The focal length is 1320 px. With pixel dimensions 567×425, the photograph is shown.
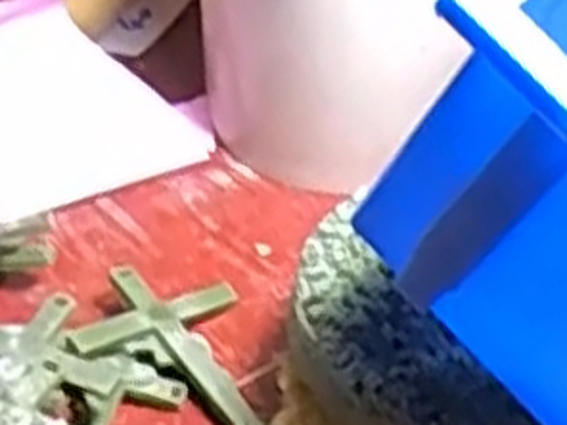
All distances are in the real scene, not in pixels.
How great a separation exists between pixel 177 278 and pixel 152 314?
31 millimetres

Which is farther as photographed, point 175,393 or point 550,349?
point 175,393

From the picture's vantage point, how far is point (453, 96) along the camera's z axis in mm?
272

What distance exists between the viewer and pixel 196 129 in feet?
1.601

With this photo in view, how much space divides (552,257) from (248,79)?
0.199 metres

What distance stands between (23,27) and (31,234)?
3.23 inches

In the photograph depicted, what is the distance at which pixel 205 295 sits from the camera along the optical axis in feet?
1.342

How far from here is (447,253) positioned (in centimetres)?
28.1

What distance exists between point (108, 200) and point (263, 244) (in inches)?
2.17

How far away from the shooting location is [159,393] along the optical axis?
0.387 metres

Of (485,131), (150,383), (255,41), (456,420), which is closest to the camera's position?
(485,131)

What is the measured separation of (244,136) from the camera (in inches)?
18.43

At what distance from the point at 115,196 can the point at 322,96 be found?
0.079m

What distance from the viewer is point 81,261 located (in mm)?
435

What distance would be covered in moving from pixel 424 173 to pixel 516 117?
0.132ft

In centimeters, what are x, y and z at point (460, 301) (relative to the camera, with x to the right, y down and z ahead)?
(3.9, 2.0, 28.8)

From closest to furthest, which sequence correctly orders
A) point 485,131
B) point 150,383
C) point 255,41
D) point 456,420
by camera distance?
1. point 485,131
2. point 456,420
3. point 150,383
4. point 255,41

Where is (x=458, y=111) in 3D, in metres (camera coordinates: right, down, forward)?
(0.036, -0.021, 0.271)

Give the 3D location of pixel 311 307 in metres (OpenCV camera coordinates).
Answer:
(0.007, 0.024, 0.344)

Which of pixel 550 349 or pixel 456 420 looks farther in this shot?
pixel 456 420

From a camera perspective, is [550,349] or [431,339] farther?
[431,339]

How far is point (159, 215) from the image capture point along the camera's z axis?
0.451 meters

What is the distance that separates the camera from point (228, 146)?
476mm
